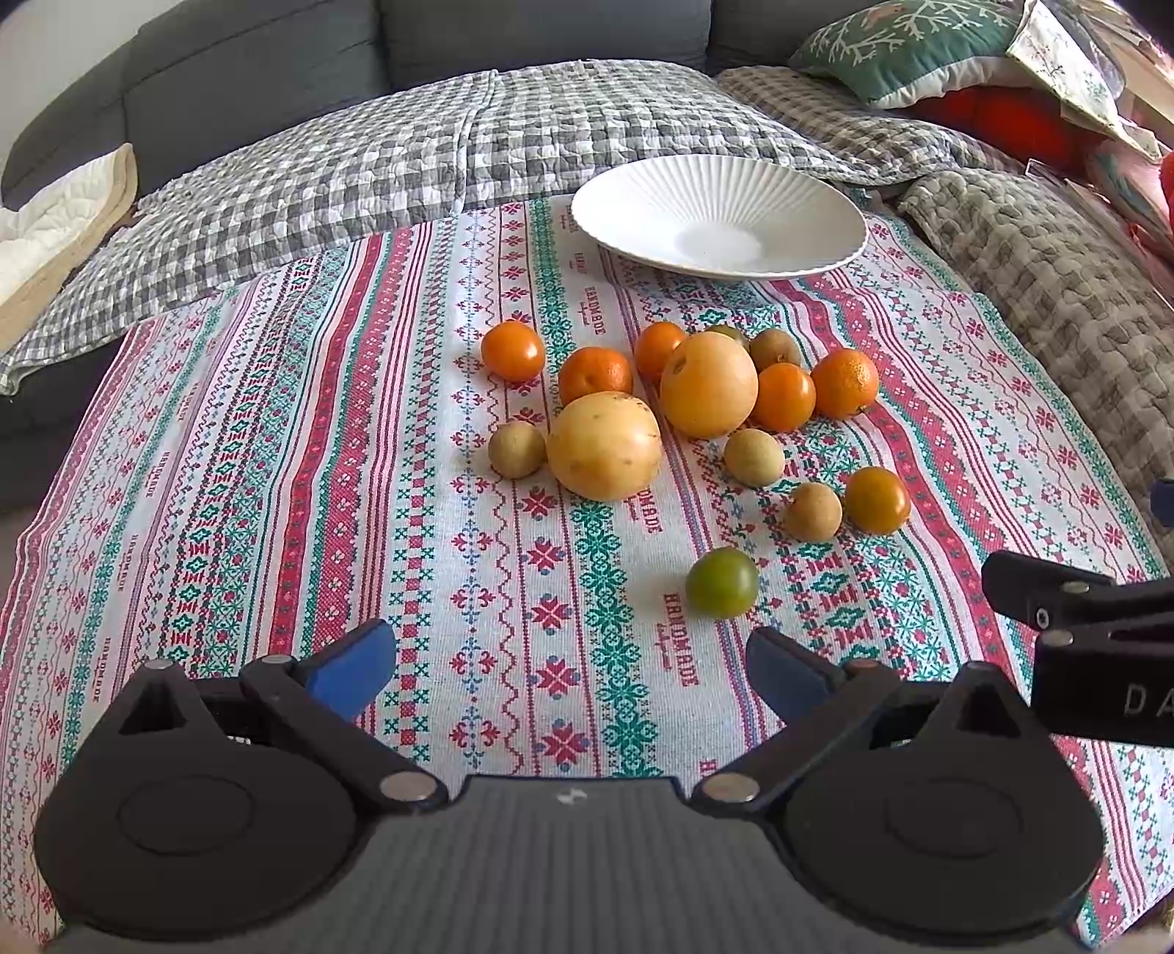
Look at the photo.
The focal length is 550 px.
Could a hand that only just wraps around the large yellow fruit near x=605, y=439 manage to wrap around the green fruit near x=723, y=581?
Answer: Yes.
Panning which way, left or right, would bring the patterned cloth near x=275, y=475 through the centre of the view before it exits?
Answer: Left.
